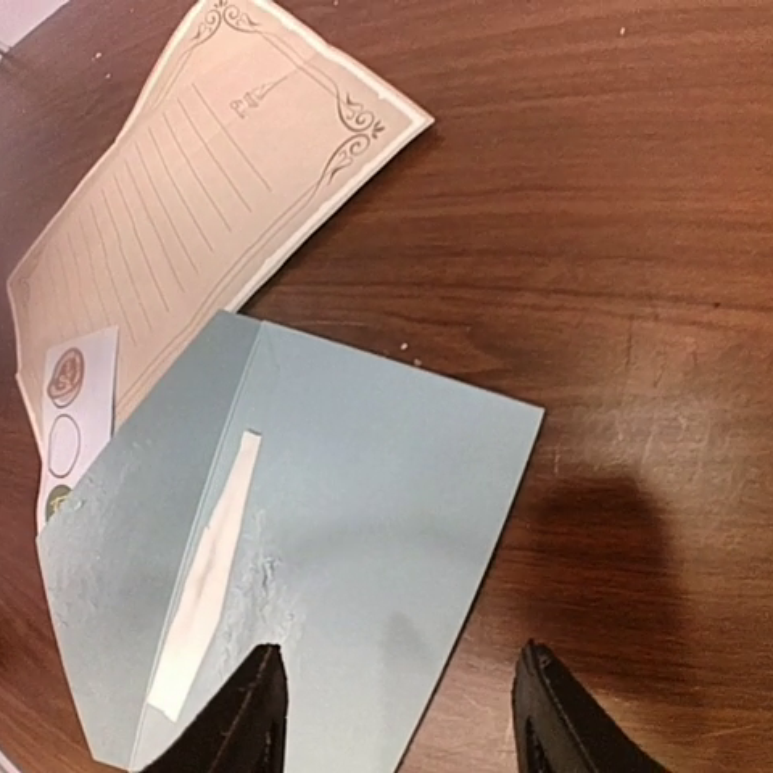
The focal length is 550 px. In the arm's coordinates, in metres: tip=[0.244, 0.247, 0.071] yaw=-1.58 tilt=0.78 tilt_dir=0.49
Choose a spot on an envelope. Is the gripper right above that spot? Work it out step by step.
Envelope: at (345, 479)
Going straight down, the gripper lands at: (493, 618)
Error right in the image: about -0.046 m
Error up in the image: about 0.044 m
Image right, in the arm's axes = (cos(yaw), sin(yaw)) = (cos(-1.58), sin(-1.58)) = (-0.009, -1.000)
Image up, in the arm's axes = (-sin(yaw), cos(yaw)) = (1.000, -0.009)
Move = error right * image right + error up * image up = -0.046 * (-0.009, -1.000) + 0.044 * (1.000, -0.009) = (0.044, 0.046) m
New position = tip + move = (0.244, 0.247) + (0.044, 0.046) = (0.288, 0.293) m
Length of the move = sqrt(0.044^2 + 0.046^2) = 0.064 m
Lined up (within 0.02 m)? 0.064 >= 0.02, so no
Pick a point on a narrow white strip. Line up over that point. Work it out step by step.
Narrow white strip: at (198, 612)
Going straight down, the gripper lands at: (493, 618)
Error right in the image: about -0.112 m
Error up in the image: about -0.007 m
Image right, in the arm's axes = (cos(yaw), sin(yaw)) = (cos(-1.58), sin(-1.58)) = (-0.009, -1.000)
Image up, in the arm's axes = (-sin(yaw), cos(yaw)) = (1.000, -0.009)
Move = error right * image right + error up * image up = -0.112 * (-0.009, -1.000) + (-0.007) * (1.000, -0.009) = (-0.006, 0.112) m
New position = tip + move = (0.244, 0.247) + (-0.006, 0.112) = (0.238, 0.359) m
Length of the move = sqrt((-0.006)^2 + 0.112^2) = 0.112 m
Already lined up (within 0.02 m)? 0.112 >= 0.02, so no
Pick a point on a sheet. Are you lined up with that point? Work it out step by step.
Sheet: at (256, 129)
Going straight down, the gripper lands at: (493, 618)
Error right in the image: about -0.091 m
Error up in the image: about 0.199 m
Image right, in the arm's axes = (cos(yaw), sin(yaw)) = (cos(-1.58), sin(-1.58)) = (-0.009, -1.000)
Image up, in the arm's axes = (-sin(yaw), cos(yaw)) = (1.000, -0.009)
Move = error right * image right + error up * image up = -0.091 * (-0.009, -1.000) + 0.199 * (1.000, -0.009) = (0.200, 0.089) m
New position = tip + move = (0.244, 0.247) + (0.200, 0.089) = (0.444, 0.336) m
Length of the move = sqrt(0.200^2 + 0.089^2) = 0.219 m
Lined up (within 0.02 m)? 0.219 >= 0.02, so no
